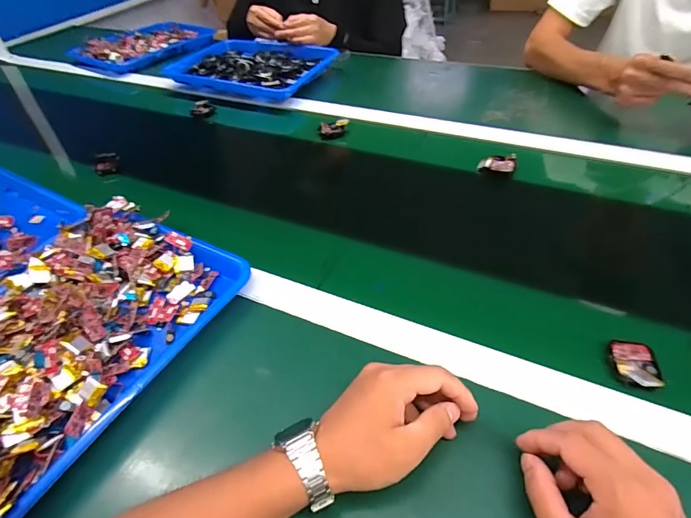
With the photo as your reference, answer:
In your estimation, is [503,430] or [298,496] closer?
[298,496]

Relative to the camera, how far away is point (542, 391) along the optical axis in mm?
361

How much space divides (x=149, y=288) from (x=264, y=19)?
0.744 m

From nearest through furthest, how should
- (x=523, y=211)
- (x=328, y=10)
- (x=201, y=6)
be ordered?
(x=328, y=10) < (x=523, y=211) < (x=201, y=6)

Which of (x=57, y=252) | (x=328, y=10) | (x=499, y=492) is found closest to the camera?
(x=499, y=492)

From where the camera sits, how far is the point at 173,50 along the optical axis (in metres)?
1.025

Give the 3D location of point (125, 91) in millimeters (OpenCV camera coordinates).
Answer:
(-529, -402, 991)

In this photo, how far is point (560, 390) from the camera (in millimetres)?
361

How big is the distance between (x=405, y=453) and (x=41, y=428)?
30.4cm

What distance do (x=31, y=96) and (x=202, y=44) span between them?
0.521 m

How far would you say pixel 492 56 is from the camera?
7.929 ft

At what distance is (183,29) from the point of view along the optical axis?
1120mm

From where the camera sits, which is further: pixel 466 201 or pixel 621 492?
pixel 466 201

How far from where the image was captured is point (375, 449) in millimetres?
277

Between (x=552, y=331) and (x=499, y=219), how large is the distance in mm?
757

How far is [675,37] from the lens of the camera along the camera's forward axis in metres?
0.749

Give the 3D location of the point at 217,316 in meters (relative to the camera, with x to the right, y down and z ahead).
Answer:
(-0.134, 0.060, 0.433)

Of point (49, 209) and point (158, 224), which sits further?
point (49, 209)

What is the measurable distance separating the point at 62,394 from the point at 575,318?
57.5cm

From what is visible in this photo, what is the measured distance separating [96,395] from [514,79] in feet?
2.921

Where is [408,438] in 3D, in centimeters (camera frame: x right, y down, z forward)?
(4.3, 12.3, 28.3)

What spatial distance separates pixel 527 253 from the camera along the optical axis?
1.202 m

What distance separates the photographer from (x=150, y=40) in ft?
3.348
